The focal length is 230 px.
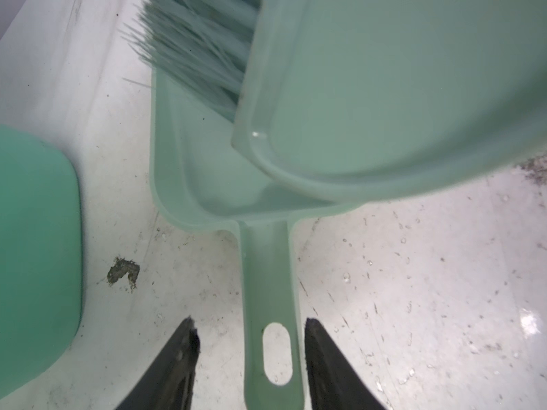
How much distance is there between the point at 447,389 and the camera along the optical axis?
0.408ft

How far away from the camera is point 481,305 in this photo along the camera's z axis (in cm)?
12.3

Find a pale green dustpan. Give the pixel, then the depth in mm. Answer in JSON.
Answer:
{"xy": [200, 169], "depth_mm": 156}

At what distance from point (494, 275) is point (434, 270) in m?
0.024

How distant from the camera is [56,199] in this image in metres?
0.157

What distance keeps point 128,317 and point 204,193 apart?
0.355ft

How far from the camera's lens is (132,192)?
17.0 centimetres

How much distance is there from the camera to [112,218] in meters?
0.173

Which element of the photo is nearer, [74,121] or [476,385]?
[476,385]

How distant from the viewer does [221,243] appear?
0.153 metres

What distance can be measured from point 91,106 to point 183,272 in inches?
6.13

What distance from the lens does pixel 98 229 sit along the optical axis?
176mm

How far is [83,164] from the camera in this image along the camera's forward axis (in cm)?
18.1

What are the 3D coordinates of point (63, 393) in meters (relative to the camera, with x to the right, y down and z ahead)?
(-0.175, 0.147, 0.178)

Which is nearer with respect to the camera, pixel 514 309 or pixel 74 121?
pixel 514 309

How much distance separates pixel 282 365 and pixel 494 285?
116 mm

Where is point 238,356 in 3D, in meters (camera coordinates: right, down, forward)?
(-0.023, 0.090, 0.147)

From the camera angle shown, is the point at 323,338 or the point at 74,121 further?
the point at 74,121
